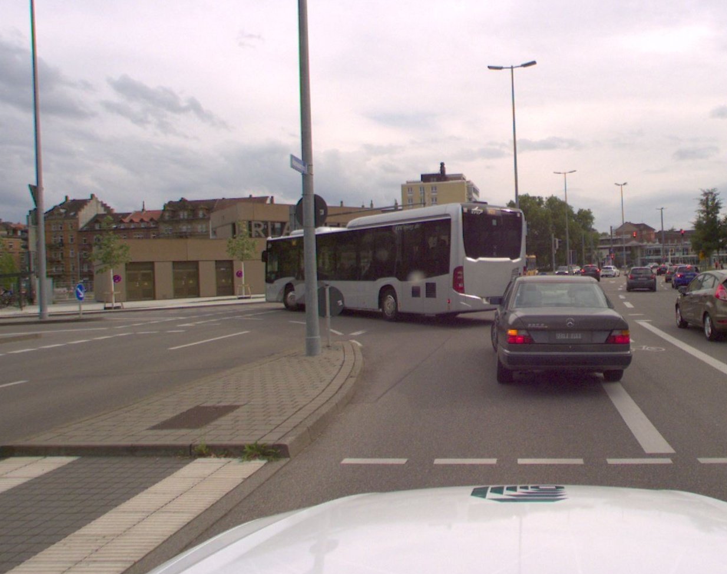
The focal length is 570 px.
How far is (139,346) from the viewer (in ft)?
45.0

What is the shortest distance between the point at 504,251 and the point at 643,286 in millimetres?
19295

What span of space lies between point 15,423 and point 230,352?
4987 millimetres

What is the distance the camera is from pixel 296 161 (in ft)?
31.5

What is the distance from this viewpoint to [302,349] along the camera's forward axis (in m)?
10.9

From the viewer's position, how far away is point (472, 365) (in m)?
8.89

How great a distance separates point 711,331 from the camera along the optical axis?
10.1 metres

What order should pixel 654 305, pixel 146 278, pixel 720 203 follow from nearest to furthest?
pixel 654 305 < pixel 720 203 < pixel 146 278

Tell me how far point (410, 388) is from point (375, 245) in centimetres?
1478

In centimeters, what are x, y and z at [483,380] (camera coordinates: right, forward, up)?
(166, 767, -126)

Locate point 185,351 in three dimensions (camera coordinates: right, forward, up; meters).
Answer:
(-3.25, 12.51, -1.23)

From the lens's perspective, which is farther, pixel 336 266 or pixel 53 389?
pixel 336 266

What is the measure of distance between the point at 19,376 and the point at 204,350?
286cm

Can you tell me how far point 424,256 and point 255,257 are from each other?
95.7 feet

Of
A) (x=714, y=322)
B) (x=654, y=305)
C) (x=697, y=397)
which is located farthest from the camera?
(x=654, y=305)

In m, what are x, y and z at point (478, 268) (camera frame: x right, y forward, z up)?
(2.99, 14.35, 0.47)

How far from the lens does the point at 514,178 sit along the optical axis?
29089 mm

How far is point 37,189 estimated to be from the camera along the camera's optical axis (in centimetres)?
2298

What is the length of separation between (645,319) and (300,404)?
469 inches

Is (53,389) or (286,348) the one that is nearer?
(53,389)

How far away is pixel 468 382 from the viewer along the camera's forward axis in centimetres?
756

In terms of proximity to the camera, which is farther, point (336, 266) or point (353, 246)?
point (353, 246)

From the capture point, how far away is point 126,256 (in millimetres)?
46900
